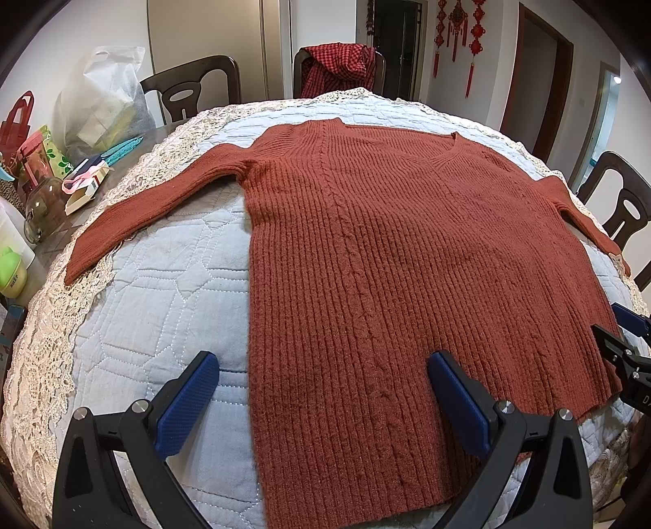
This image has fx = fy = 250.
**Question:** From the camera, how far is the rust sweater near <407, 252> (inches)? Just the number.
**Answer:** 5.5

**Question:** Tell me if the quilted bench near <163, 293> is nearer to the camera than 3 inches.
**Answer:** No.

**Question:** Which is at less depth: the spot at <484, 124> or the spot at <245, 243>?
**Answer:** spot at <245, 243>

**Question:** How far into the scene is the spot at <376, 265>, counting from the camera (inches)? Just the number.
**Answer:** 5.4

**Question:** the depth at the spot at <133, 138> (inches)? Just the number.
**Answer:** 18.2

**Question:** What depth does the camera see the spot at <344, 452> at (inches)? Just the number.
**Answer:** 3.1

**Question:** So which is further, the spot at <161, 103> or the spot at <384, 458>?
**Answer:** spot at <161, 103>

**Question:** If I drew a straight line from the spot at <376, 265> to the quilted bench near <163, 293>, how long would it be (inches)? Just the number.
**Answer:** 5.1

